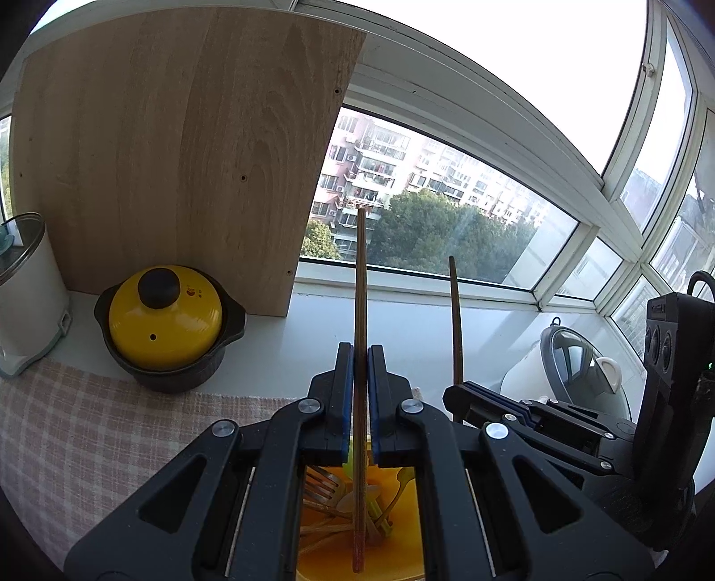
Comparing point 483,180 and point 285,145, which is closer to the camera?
point 285,145

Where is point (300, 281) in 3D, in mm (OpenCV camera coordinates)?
(-105, -2, 494)

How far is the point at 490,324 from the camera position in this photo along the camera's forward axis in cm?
61.0

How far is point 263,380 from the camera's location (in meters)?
0.33

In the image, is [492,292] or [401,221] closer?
[401,221]

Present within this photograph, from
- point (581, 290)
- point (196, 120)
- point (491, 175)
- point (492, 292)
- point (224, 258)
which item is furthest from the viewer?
point (581, 290)

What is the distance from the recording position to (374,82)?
0.897 feet

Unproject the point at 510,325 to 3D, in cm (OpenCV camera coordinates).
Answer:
(39.9, 11.2, 64.0)

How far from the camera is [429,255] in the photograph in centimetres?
58.5

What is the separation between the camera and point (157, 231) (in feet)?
0.94

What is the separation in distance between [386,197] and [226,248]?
28.6 centimetres

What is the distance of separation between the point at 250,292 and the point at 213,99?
0.27 m

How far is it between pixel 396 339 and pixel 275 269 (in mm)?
238

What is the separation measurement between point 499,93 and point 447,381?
504 millimetres

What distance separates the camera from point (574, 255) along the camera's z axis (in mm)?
656

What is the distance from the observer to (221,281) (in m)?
0.36

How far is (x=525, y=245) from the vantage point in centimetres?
64.1
